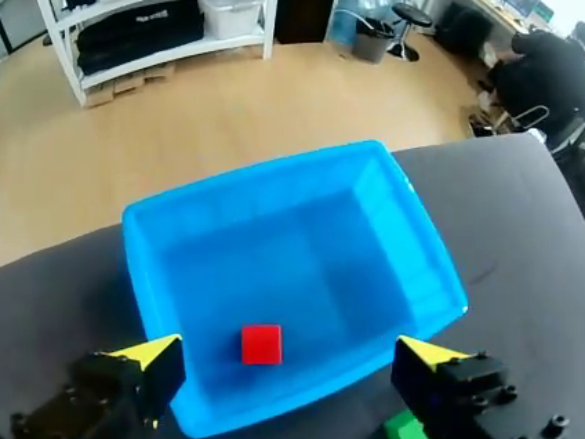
the depth at the red cube seen at <260, 344>? Give it in mm. Roughly is fine. Leave out the unit.

200

Jaw opening for the red cube seen at <260, 344>? Give it in mm. Roughly is fine. Leave out the unit.

30

